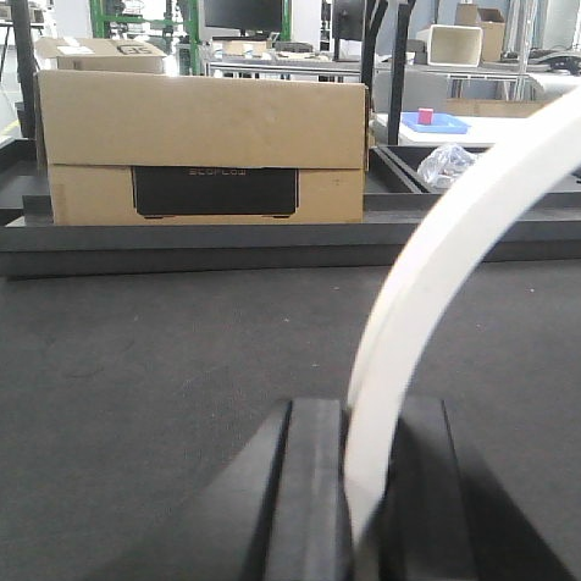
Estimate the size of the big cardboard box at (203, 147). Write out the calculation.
Actual span ≈ 45.2 cm
Edges: (45, 147), (364, 147)
Span in the image = 364 − 45 = 319 px
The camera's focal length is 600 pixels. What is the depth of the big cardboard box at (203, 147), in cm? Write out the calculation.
Depth = focal length × actual span ÷ span in the image = 600 × 45.2 ÷ 319 = 85.0 cm
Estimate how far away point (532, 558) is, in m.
0.071
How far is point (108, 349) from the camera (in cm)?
71.9
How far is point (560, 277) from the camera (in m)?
0.999
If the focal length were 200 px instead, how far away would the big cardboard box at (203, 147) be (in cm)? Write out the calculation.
Depth = focal length × actual span ÷ span in the image = 200 × 45.2 ÷ 319 = 28.3 cm
